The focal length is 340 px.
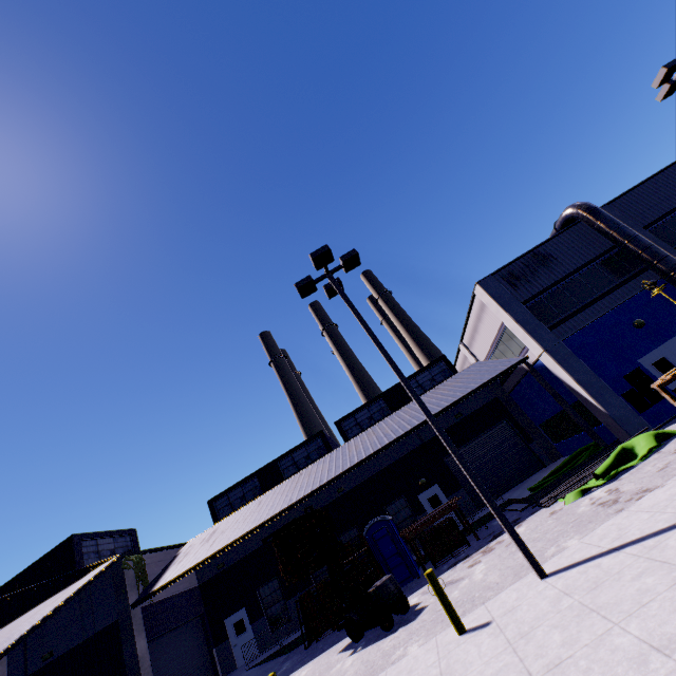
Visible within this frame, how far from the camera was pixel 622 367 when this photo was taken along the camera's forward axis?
15812 millimetres

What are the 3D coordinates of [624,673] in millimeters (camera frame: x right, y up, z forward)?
(3099, -3624, 3652)

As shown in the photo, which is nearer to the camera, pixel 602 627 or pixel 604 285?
pixel 602 627

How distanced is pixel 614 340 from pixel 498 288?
5.83 metres

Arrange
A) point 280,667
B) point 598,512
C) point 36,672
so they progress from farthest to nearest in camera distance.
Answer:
point 36,672, point 280,667, point 598,512

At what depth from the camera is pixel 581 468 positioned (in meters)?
14.9

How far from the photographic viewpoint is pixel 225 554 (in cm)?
2262

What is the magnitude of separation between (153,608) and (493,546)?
1799 cm

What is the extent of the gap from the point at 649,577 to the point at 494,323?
16.4 m

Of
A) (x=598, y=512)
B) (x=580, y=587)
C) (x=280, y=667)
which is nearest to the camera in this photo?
(x=580, y=587)

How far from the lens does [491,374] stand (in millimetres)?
18719

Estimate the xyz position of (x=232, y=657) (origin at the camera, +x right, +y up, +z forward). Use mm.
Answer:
(-6253, -19010, 20109)

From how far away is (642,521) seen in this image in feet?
22.2

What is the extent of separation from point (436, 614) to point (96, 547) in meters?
21.5

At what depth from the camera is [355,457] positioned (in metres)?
18.7

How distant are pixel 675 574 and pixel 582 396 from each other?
43.1ft

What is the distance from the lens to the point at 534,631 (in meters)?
5.44

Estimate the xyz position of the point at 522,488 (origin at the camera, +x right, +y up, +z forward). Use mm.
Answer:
(10165, -8301, 18641)

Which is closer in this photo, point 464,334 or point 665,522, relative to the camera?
point 665,522

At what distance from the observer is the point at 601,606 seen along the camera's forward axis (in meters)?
4.98

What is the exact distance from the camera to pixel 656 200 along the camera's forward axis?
19156 mm

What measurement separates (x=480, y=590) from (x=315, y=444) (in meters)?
19.5

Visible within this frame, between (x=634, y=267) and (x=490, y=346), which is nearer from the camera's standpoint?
(x=634, y=267)
